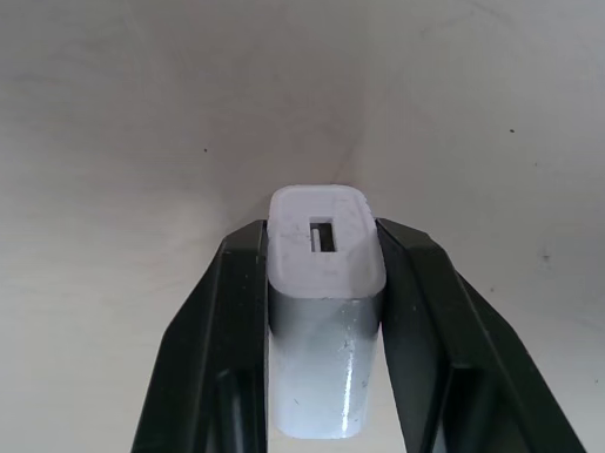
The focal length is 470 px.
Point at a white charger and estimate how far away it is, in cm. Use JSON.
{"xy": [328, 304], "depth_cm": 8.4}
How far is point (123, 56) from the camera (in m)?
0.090
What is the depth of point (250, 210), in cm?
10.8
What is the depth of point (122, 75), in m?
0.092
